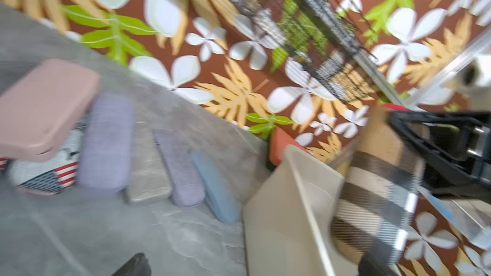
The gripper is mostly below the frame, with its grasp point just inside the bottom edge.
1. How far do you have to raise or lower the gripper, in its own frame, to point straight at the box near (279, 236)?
down by 192 mm
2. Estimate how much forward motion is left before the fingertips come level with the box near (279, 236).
183 mm
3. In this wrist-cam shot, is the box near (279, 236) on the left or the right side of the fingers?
right
